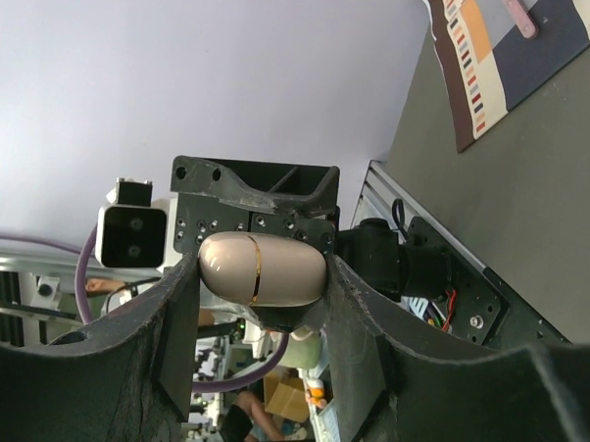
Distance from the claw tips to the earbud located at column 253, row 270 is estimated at 2 cm.
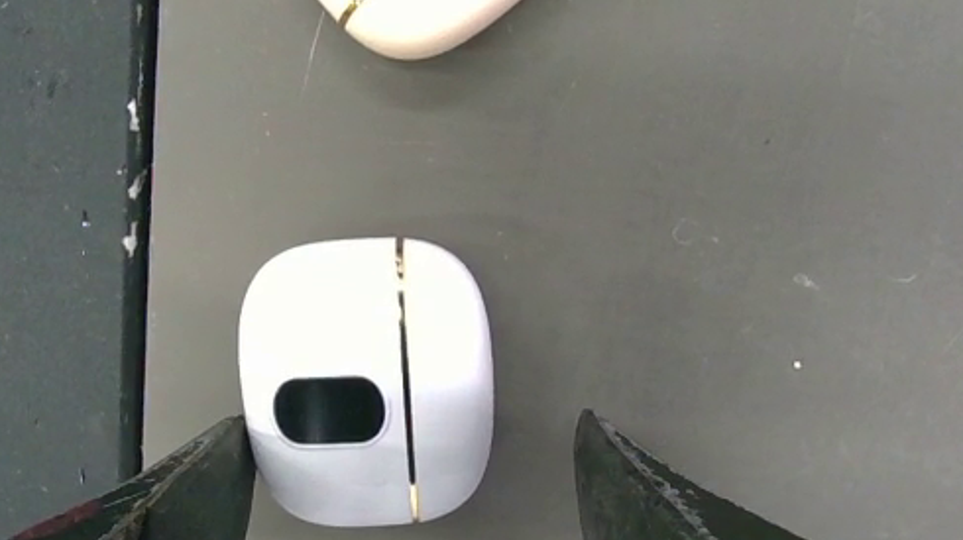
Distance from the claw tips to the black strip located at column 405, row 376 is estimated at 2 cm.
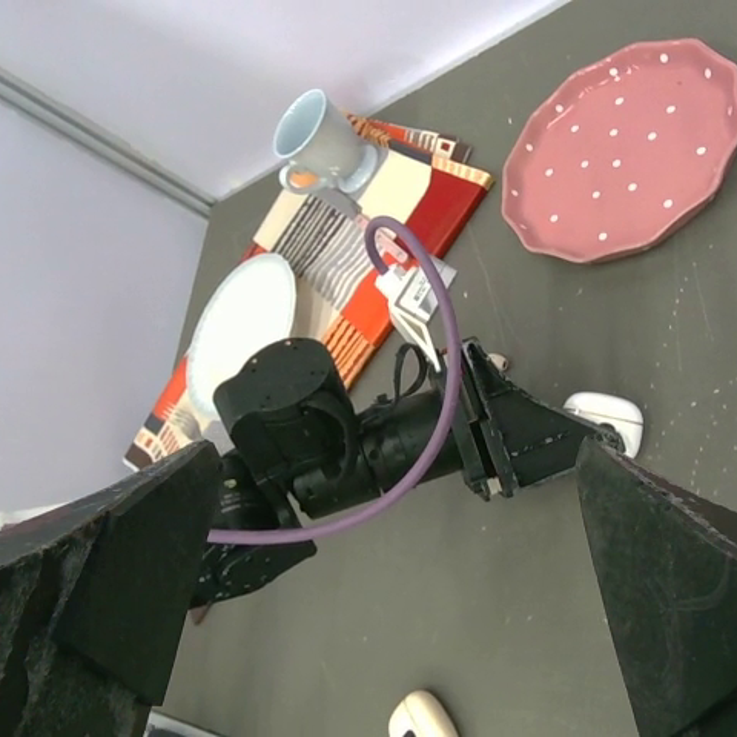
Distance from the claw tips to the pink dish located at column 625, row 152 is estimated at 42 cm.
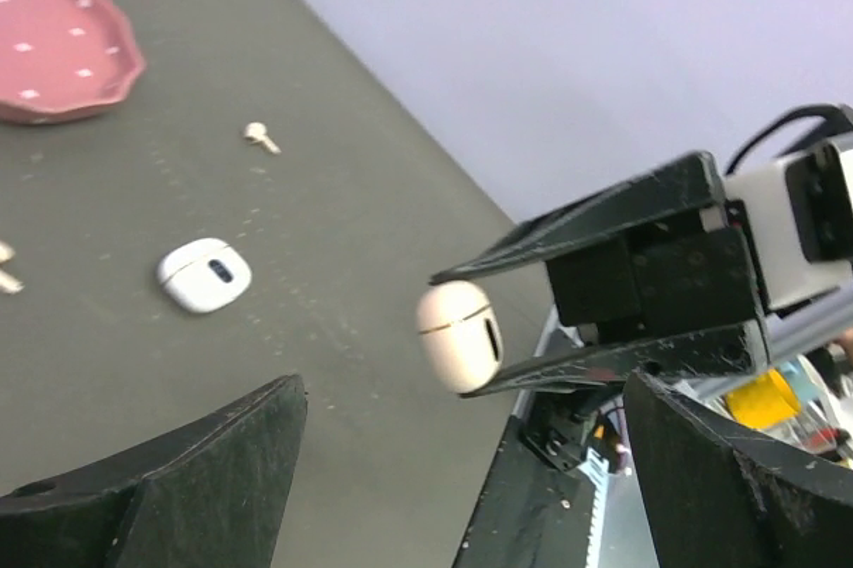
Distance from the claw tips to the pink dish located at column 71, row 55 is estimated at 42 cm.
